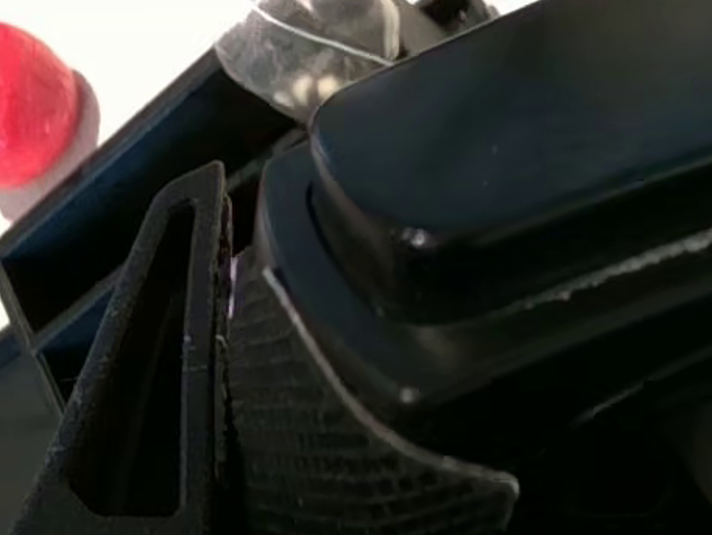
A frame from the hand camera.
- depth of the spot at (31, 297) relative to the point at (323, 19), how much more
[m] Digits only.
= 0.073
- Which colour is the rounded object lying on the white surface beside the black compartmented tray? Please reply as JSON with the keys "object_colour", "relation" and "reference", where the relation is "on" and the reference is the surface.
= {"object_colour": "red", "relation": "on", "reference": "white surface"}
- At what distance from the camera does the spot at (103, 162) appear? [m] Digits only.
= 0.322
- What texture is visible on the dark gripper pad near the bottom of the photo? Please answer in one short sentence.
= The pad has a grid-like texture of small raised rectangles.
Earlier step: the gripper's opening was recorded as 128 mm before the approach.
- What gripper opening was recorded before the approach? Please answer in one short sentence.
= The recorded gripper opening was 128 mm.
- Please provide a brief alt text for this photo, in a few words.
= Close-up of a black gripper above a divided tray
